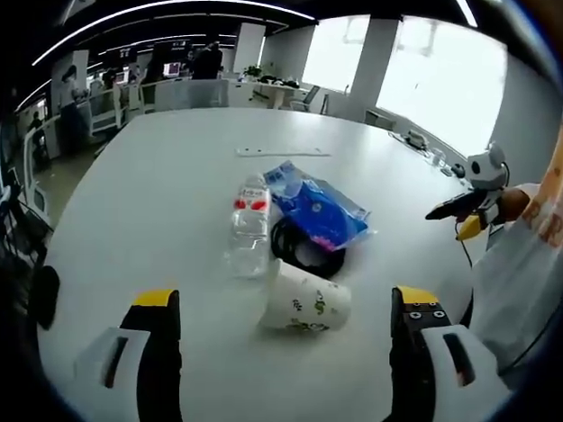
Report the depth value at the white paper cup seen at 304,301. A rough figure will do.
~15 cm.
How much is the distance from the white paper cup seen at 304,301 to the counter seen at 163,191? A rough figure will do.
~31 cm.
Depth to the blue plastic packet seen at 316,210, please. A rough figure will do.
~28 cm.
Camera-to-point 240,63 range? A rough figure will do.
~414 cm.
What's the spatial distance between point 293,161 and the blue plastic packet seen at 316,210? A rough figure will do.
~24 cm.
